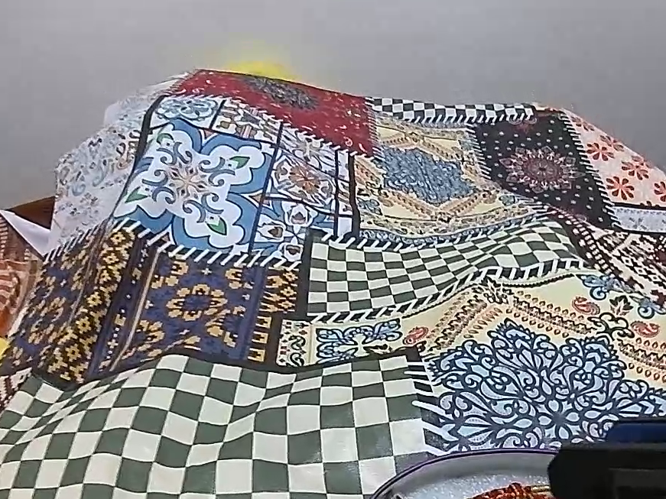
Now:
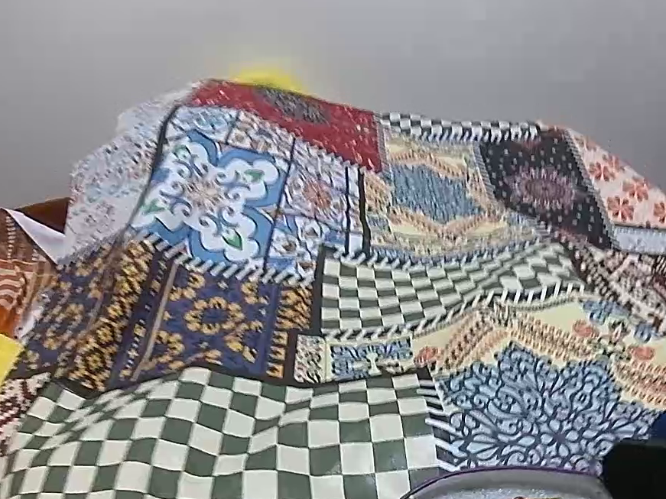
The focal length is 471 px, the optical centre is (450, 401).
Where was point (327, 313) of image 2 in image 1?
[314, 296]
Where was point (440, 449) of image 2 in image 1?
[428, 433]
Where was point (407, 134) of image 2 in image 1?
[399, 117]
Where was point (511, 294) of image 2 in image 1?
[506, 271]
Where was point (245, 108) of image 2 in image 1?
[231, 95]
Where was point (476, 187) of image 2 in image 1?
[471, 169]
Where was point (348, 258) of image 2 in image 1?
[336, 241]
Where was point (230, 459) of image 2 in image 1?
[204, 448]
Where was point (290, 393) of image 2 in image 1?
[272, 378]
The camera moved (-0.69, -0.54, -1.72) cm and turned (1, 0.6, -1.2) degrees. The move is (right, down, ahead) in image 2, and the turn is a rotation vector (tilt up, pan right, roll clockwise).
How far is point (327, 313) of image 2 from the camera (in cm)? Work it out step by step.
Match in image 1: (314, 296)
Lens distortion: too large to triangulate
Estimated depth ≈ 32.1 cm
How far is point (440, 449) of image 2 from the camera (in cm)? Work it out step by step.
Match in image 1: (428, 433)
Lens distortion: small
With the camera's turn undone = (428, 433) rotated by (-1, -0.6, 1.2) degrees = (422, 441)
Disparity in x = 422 − 440 = -18 px
Pixels from centre = 422 − 450 = -28 px
Depth = (focal length × move right − pixels from centre × move ahead) / disparity = (471 × (-0.69) − (-28) × (-1.72)) / (-18) = (-324.99 − 48.16) / (-18) = -373.15 / (-18) = 20.7 cm
